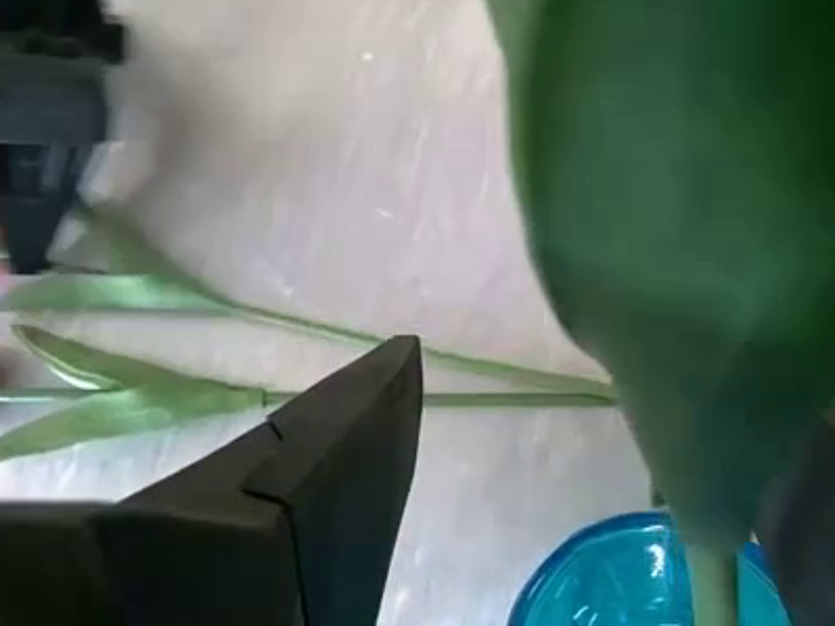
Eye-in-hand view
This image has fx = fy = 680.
- In a horizontally flipped copy of this image, which side of the broad green leaf at 84,292 would the green stem at 517,375 be on, left or right?
- left
- Does hugging the left side of the frame give less or more clearance from the broad green leaf at 84,292 than hugging the right side?
- less
